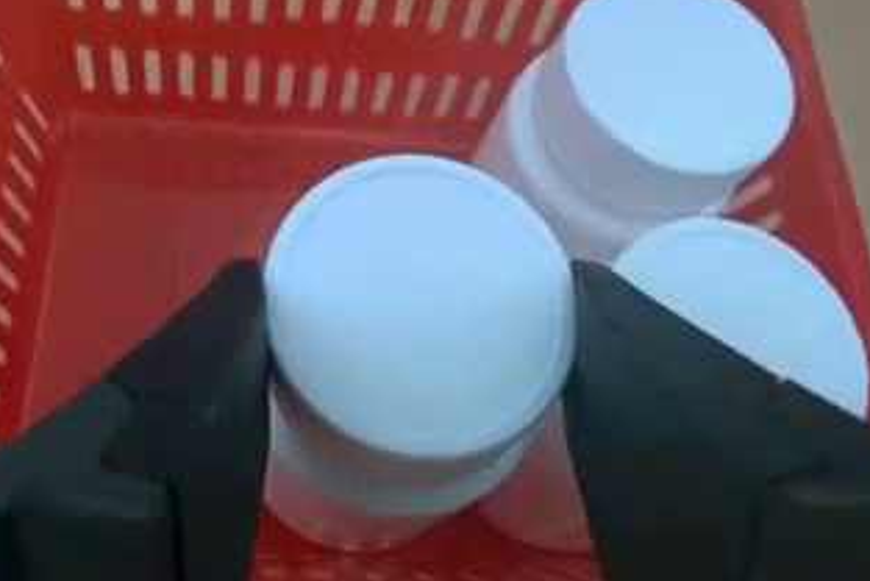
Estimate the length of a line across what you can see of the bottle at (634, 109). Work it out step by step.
True size ≈ 3.5 cm
Edges: (558, 40), (728, 195)
Size in pixels = sqrt((728 - 558)^2 + (195 - 40)^2) = 230 px
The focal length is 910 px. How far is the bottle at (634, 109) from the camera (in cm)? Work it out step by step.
Depth = focal length * true size / size in pixels = 910 * 3.5 / 230 = 13.8 cm
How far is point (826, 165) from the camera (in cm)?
14.7
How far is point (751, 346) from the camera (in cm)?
12.0
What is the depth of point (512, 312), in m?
0.11
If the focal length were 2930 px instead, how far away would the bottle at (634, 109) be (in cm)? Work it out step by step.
Depth = focal length * true size / size in pixels = 2930 * 3.5 / 230 = 44.6 cm
